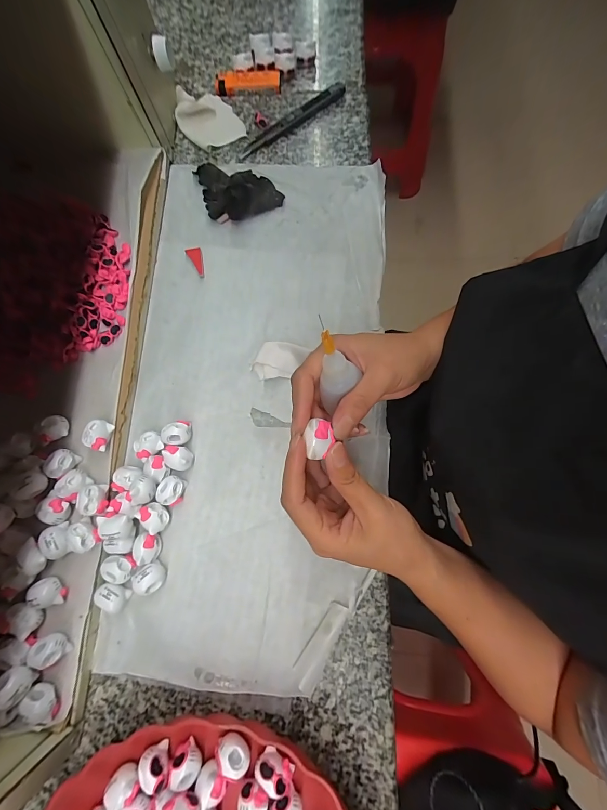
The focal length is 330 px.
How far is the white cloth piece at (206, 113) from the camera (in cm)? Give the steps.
Edges: (176, 86), (240, 138)
Real size ≈ 9.6 cm
Size in the image = √((240 - 176)² + (138 - 86)²) = 82 px
Depth = focal length · real size / size in the image = 330 · 9.6 / 82 = 38.6 cm
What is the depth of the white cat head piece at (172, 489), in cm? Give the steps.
Edges: (170, 475), (170, 507)
Real size ≈ 2.9 cm
Size in the image = 507 - 475 = 32 px
Depth = focal length · real size / size in the image = 330 · 2.9 / 32 = 29.9 cm
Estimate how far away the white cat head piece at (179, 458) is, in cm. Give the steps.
Edges: (163, 457), (194, 457)
Real size ≈ 2.8 cm
Size in the image = 194 - 163 = 31 px
Depth = focal length · real size / size in the image = 330 · 2.8 / 31 = 29.8 cm
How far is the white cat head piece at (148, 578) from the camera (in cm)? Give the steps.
Edges: (131, 587), (166, 571)
Real size ≈ 3.2 cm
Size in the image = √((166 - 131)² + (587 - 571)²) = 38 px
Depth = focal length · real size / size in the image = 330 · 3.2 / 38 = 27.8 cm
